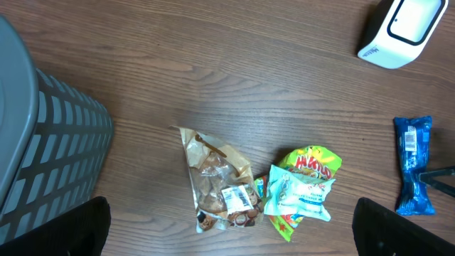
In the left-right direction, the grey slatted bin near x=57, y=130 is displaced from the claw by 15 cm to the left.
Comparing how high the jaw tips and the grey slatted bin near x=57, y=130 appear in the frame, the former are lower.
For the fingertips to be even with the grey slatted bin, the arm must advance 11 cm.
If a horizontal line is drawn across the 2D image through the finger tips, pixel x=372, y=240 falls below it.
